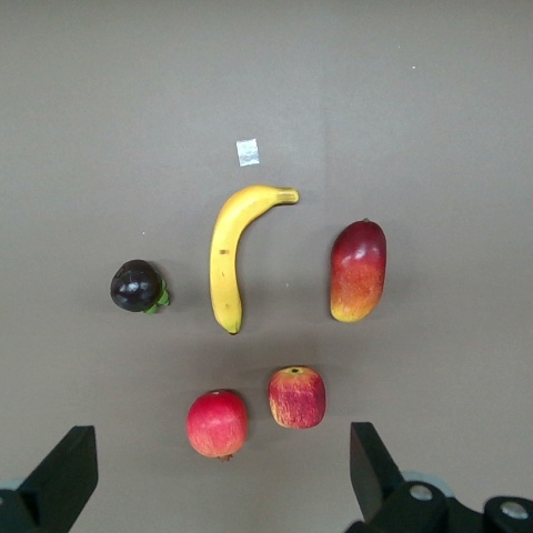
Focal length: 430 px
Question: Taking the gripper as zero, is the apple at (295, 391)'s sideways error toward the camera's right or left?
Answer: Right.

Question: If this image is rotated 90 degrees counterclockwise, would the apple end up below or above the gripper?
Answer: Above.

